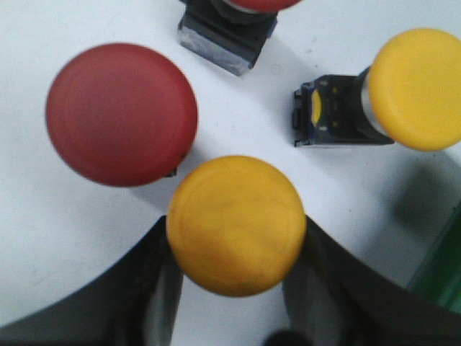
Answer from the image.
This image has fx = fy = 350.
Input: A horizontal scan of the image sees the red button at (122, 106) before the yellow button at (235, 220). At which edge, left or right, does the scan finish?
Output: right
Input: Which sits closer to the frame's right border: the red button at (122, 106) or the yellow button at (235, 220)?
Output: the yellow button
